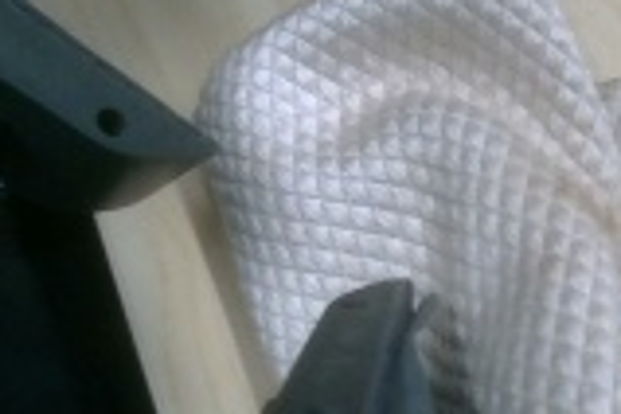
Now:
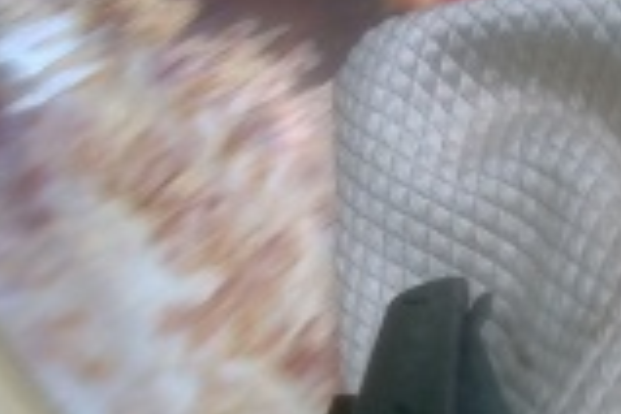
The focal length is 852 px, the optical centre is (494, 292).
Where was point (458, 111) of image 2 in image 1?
moved
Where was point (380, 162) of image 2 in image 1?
moved
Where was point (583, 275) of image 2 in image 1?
moved
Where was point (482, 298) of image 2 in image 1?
moved
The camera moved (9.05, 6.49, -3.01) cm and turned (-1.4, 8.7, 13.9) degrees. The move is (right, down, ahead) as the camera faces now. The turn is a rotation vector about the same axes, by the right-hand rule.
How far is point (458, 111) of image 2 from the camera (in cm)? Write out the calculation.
Same point in image 1: it moved, so can't triangulate
Estimated depth ≈ 11.4 cm
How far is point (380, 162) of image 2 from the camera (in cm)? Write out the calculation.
Same point in image 1: it moved, so can't triangulate
Estimated depth ≈ 11.3 cm
